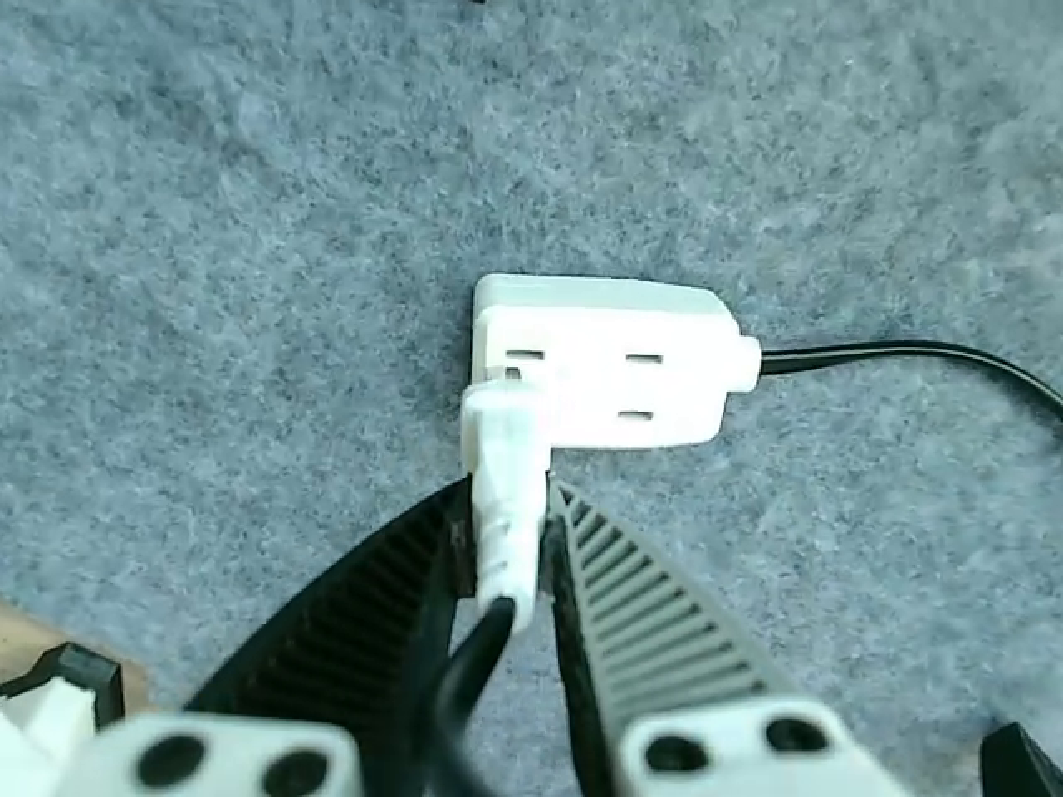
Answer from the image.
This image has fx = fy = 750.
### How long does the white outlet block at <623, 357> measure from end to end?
It comes to about 2.2 inches.

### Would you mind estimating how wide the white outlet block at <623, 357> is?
Probably around 1.3 inches.

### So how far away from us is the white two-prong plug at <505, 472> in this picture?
Close to 4.7 inches.

